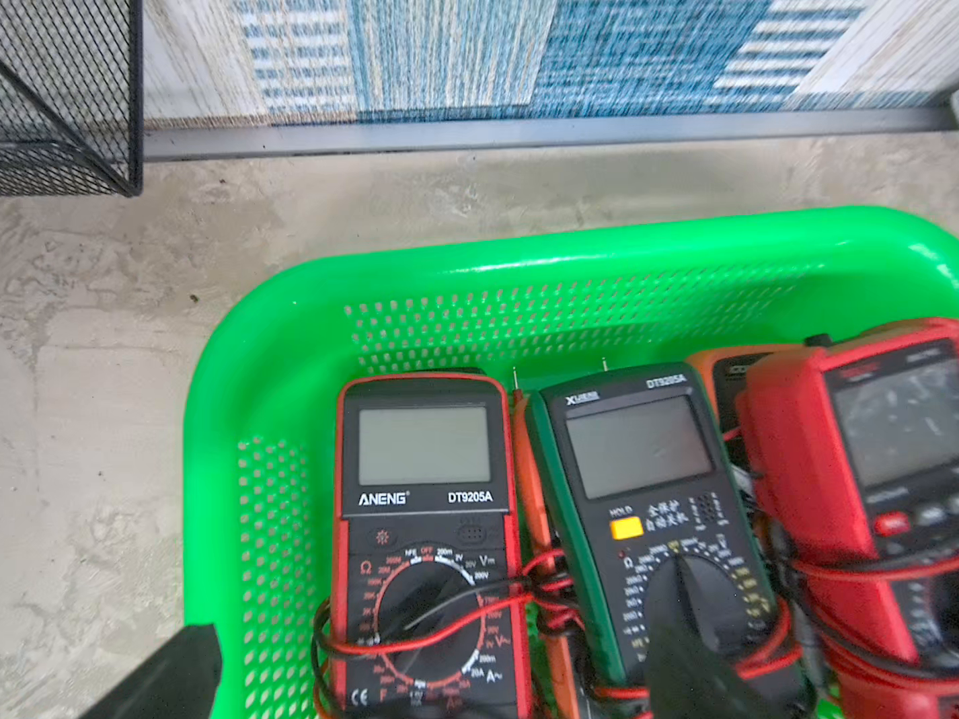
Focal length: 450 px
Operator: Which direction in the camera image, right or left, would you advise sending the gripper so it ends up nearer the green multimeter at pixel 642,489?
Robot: right
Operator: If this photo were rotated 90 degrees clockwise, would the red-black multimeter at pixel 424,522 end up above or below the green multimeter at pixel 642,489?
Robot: above
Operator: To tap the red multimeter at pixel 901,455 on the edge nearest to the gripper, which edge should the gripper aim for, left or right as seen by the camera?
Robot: left
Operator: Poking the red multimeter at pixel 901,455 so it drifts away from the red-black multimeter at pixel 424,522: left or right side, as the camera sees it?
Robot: left
